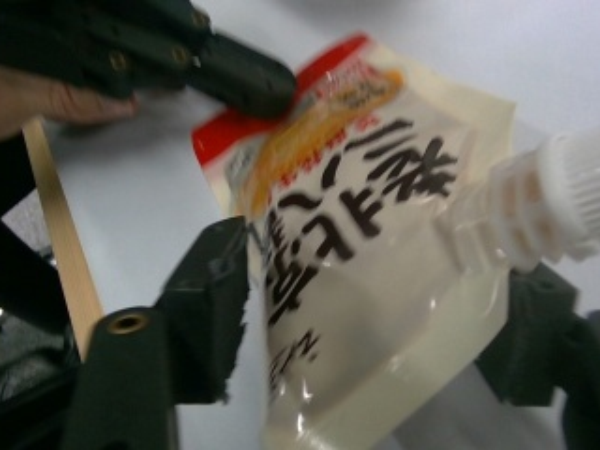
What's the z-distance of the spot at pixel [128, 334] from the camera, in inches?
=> 2.6in
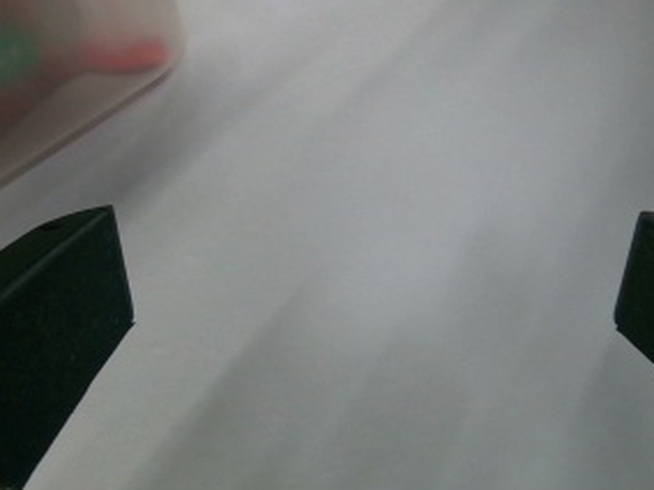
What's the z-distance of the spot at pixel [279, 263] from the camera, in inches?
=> 5.7in
